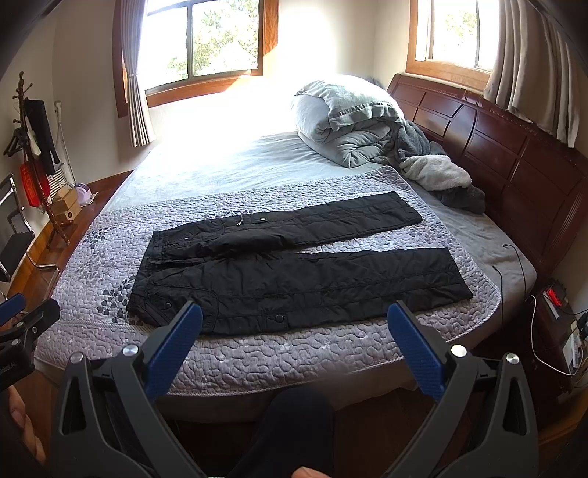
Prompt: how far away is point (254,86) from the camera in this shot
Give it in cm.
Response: Around 177.1 cm

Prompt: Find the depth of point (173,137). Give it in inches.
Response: Around 73.9 in

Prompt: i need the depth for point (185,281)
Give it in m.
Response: Around 0.523 m

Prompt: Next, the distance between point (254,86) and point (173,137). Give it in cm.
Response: Around 96.2 cm

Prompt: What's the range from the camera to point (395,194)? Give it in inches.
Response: Around 34.4 in

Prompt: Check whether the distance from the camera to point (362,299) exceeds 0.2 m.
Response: Yes

